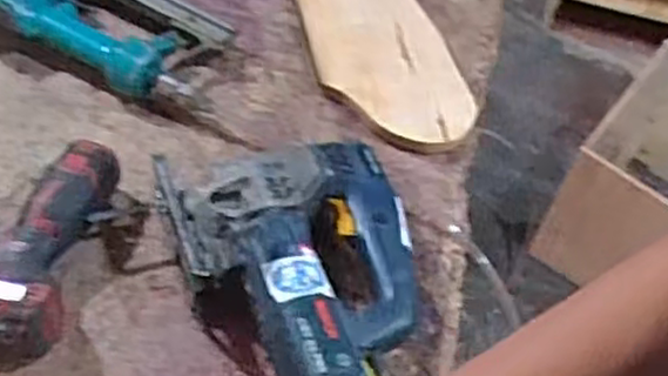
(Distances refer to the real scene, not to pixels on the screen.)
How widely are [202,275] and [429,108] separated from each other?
31.3 cm

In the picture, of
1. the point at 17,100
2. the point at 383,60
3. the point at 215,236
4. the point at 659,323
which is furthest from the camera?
the point at 383,60

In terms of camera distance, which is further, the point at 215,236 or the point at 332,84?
the point at 332,84

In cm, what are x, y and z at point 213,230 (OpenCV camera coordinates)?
(-9.8, 3.5, 68.7)

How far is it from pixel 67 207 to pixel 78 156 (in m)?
0.05

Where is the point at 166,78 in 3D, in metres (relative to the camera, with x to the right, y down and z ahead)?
(-0.164, -0.107, 0.826)

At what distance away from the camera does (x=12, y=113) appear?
81.3cm

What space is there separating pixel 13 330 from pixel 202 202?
176 millimetres

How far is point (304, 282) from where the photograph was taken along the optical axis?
25.94 inches

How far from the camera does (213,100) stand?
2.765ft

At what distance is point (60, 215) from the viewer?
0.69 metres

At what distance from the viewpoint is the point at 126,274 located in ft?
2.35

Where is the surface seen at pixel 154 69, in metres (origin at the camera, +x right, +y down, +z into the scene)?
(-0.175, -0.115, 0.827)

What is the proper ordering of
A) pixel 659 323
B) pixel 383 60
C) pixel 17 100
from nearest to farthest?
pixel 659 323
pixel 17 100
pixel 383 60

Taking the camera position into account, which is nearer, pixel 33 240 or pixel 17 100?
pixel 33 240

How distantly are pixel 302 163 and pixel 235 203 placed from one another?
2.79 inches

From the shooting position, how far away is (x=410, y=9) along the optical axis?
976 millimetres

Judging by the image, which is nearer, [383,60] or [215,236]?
[215,236]

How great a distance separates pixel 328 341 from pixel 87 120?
349 mm

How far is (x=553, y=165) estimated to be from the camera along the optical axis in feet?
6.42

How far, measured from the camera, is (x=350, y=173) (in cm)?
73.5

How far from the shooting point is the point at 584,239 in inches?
63.73

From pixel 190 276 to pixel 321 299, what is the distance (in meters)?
0.11
